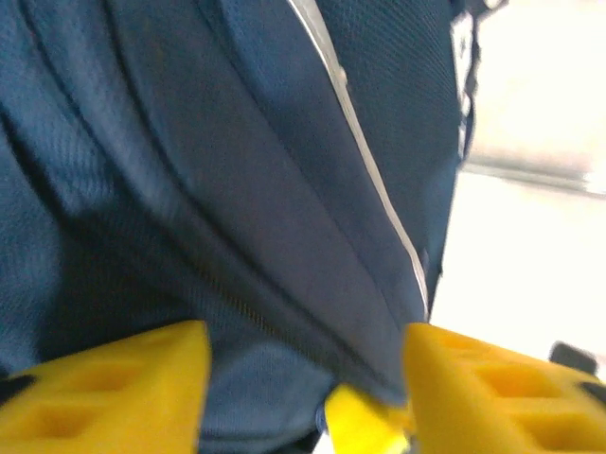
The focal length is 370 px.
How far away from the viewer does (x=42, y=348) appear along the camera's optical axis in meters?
0.073

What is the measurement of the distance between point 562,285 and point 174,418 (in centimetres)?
73.6

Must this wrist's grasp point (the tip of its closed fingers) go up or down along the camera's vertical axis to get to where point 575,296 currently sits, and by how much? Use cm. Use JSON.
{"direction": "down", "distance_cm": 9.0}

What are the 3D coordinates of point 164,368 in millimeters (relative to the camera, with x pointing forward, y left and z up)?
(67, 25, -26)

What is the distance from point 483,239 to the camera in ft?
2.349

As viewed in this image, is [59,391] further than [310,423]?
No

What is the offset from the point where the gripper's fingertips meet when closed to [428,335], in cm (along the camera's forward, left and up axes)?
(-1.4, -2.7, 0.5)

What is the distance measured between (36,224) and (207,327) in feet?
0.148

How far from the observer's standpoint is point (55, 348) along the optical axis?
0.244 feet

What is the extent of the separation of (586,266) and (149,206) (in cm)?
76.6

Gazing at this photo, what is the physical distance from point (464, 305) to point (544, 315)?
0.126 metres

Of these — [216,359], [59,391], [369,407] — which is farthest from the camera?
[369,407]

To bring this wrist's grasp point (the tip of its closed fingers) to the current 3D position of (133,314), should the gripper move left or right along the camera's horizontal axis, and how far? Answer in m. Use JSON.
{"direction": "left", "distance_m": 0.038}

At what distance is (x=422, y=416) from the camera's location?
77 mm

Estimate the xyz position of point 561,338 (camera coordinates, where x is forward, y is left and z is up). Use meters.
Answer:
(0.598, -0.423, -0.184)

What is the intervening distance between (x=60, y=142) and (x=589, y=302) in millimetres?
762

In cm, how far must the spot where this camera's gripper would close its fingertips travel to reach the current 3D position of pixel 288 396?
6.8

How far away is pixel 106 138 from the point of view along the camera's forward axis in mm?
63

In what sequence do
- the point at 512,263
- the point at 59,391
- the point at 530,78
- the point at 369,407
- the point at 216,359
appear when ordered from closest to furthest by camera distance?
the point at 59,391, the point at 216,359, the point at 369,407, the point at 530,78, the point at 512,263

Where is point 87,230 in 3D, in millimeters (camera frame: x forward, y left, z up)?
(71, 41, -1)

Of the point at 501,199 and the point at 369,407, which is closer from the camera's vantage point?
the point at 369,407

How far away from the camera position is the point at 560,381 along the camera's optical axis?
6.3 centimetres

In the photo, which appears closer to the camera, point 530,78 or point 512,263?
point 530,78

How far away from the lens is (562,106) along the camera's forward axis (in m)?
0.555

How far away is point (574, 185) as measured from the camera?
26.67 inches

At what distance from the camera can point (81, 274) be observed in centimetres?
7.3

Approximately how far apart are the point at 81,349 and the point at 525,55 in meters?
0.624
